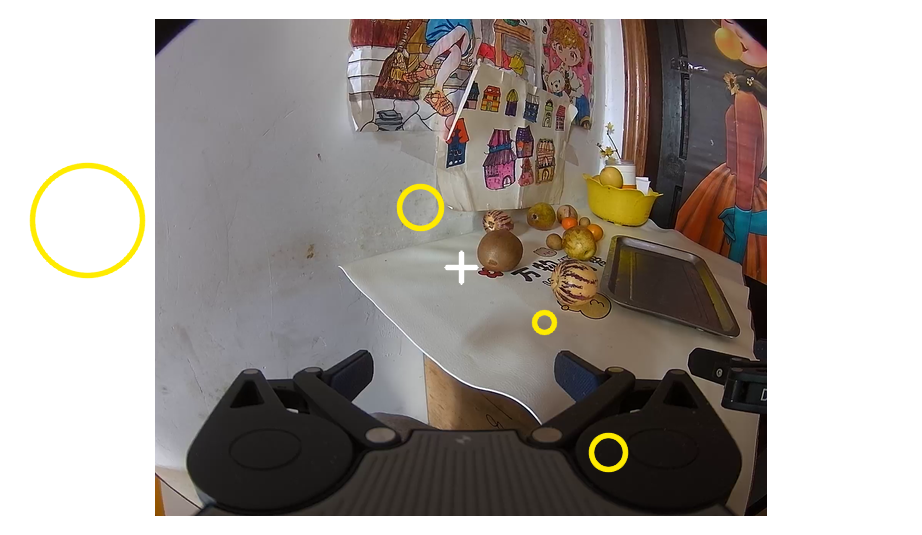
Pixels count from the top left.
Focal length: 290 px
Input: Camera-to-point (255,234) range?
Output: 27.6 centimeters.
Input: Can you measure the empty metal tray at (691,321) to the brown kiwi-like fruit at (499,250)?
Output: 25.7 centimeters.
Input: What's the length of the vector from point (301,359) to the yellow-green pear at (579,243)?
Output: 45.6 centimeters.
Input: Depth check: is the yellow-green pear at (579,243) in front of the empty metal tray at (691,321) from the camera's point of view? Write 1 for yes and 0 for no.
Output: 0
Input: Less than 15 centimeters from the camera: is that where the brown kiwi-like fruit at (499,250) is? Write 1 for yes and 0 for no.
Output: 0
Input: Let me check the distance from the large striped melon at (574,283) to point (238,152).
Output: 40.5 centimeters.
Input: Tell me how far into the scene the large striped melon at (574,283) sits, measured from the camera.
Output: 27.3 centimeters.
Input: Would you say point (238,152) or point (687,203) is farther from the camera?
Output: Point (687,203).
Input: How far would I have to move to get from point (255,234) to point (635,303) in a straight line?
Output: 48.2 centimeters.
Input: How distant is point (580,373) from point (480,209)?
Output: 39.8 centimeters.
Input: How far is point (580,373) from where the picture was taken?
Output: 11.3 centimeters.
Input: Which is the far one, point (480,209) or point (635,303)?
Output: Point (480,209).
